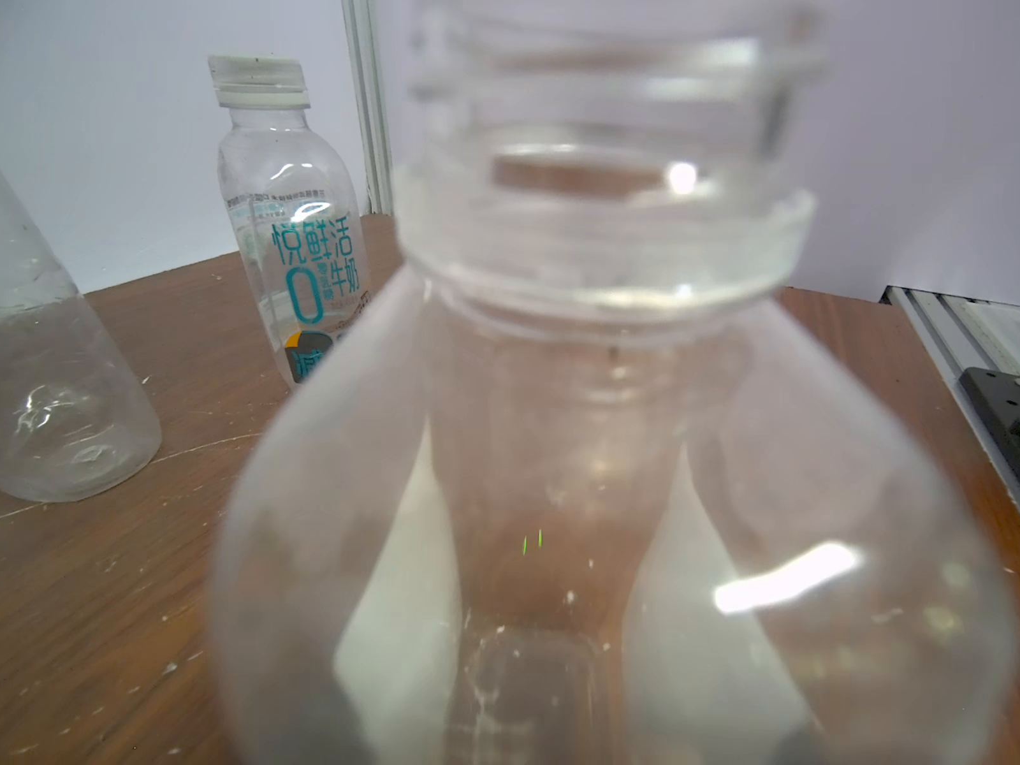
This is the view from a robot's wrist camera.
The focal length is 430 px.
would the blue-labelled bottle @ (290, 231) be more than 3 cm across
yes
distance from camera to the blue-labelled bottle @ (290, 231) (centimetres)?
around 22.1 cm
